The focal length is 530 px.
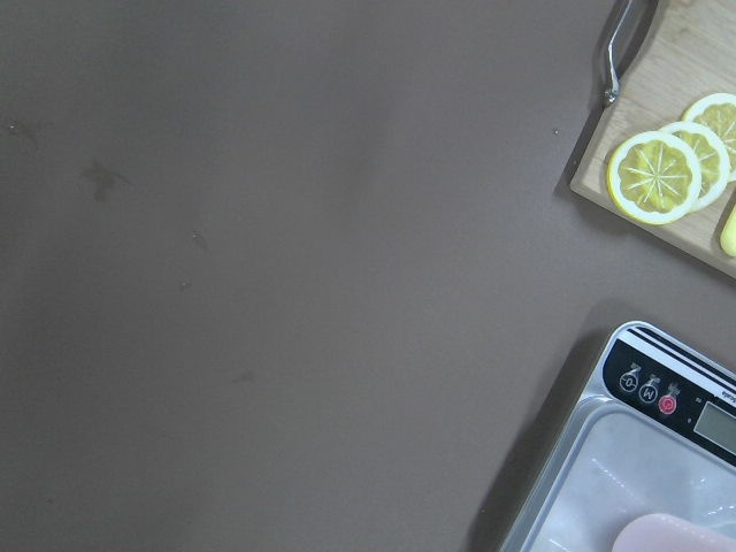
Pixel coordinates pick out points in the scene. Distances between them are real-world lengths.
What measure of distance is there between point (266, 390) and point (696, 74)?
0.344m

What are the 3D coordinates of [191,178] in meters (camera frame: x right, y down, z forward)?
(-0.109, -0.062, 0.328)

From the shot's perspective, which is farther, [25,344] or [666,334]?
[666,334]

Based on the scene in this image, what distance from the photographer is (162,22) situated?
329mm

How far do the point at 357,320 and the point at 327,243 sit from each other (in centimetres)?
5.2

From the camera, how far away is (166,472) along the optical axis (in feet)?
1.056

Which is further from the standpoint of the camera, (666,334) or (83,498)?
(666,334)

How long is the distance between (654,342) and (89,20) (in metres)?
0.401

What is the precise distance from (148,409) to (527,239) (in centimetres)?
25.9

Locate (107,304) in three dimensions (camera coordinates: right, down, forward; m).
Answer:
(-0.157, 0.015, 0.322)

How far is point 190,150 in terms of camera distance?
329 mm

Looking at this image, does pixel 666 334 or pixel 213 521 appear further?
pixel 666 334

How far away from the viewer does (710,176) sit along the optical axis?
33.7 cm

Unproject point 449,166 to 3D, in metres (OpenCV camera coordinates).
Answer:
(0.052, -0.073, 0.344)

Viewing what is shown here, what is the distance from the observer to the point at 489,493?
341 mm

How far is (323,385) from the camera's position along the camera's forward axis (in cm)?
33.3

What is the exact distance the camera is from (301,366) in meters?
0.332

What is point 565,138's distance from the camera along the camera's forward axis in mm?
353

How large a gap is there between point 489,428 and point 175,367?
0.654ft

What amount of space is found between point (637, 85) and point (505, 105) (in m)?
0.084

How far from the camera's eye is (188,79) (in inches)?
12.99
